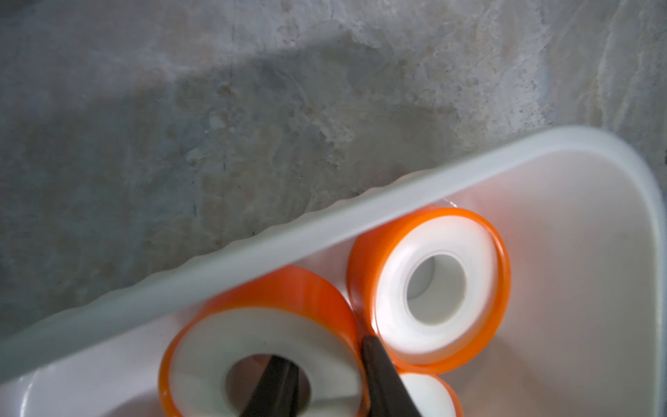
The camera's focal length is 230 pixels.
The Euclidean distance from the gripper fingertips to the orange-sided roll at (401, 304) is 0.034 m.
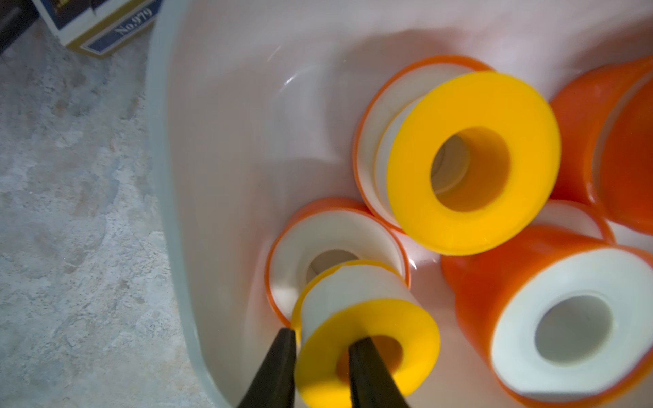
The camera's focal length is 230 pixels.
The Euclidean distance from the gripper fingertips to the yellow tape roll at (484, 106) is 0.098 m.
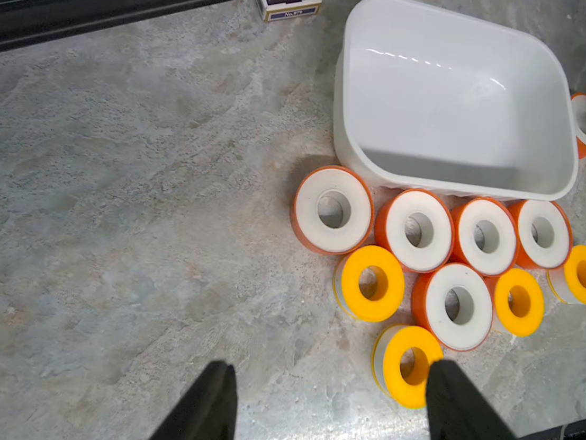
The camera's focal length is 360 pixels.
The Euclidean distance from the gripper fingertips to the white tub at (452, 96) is 0.356 m.
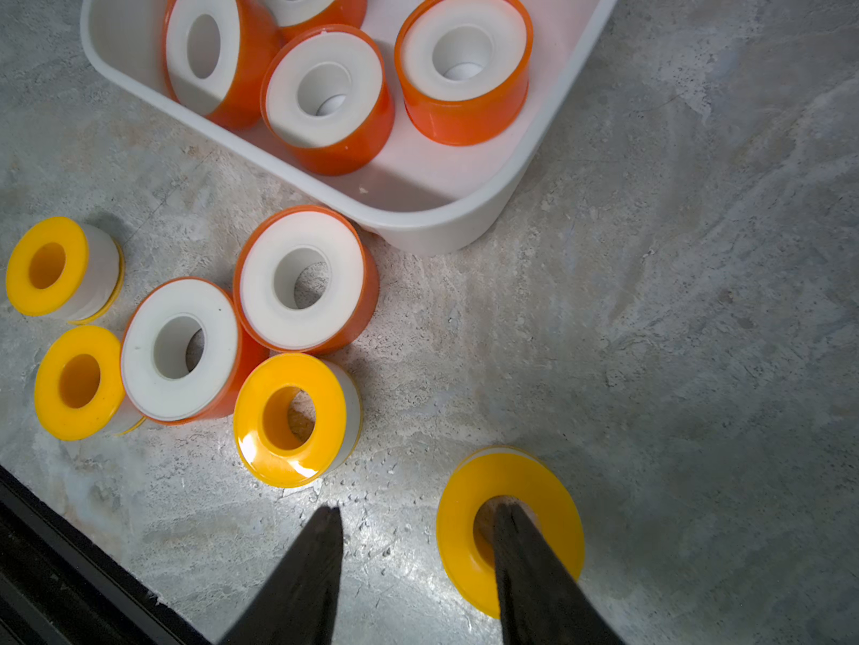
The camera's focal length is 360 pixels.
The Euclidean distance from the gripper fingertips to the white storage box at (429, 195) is 0.154 m.
